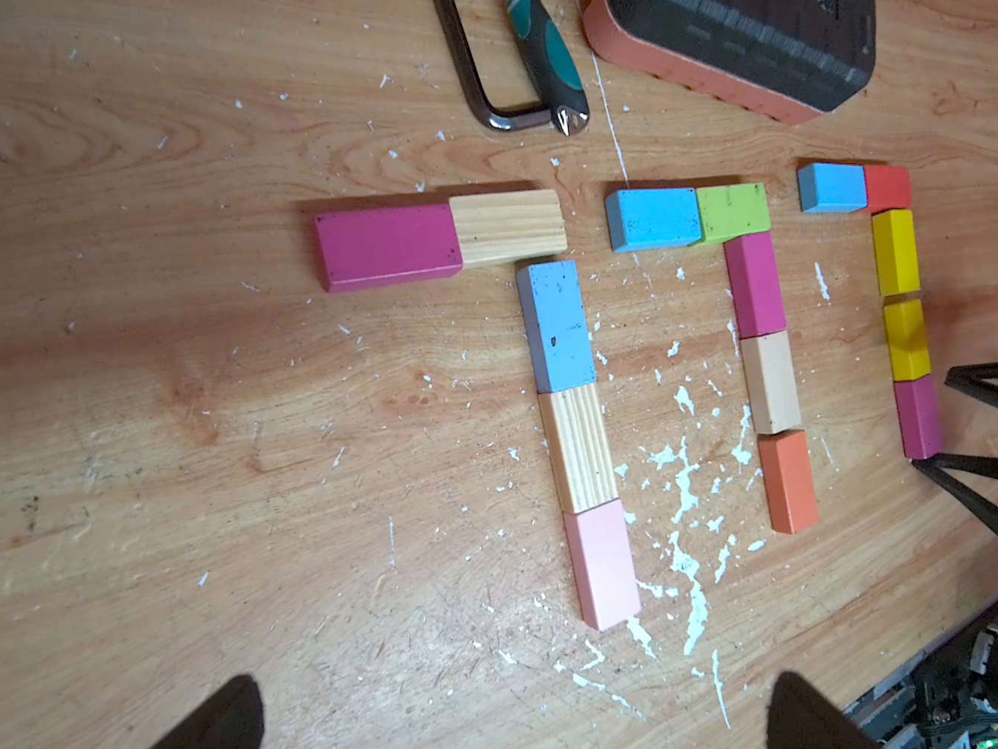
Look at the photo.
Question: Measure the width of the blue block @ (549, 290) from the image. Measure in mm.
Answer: 31 mm

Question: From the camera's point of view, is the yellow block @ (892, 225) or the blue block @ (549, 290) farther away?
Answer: the yellow block

